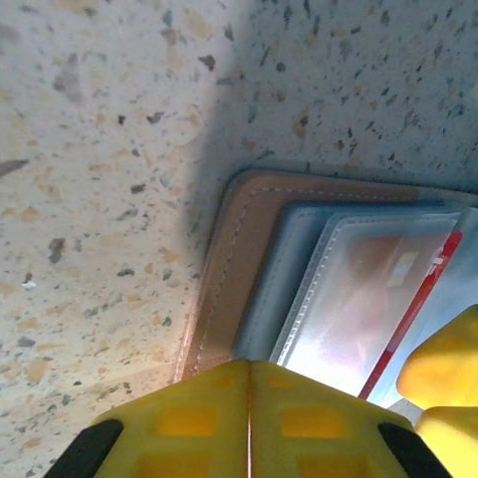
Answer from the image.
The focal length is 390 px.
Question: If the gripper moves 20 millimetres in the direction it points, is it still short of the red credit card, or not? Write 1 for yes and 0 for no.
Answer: 1

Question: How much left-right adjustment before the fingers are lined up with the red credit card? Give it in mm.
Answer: Around 66 millimetres right.

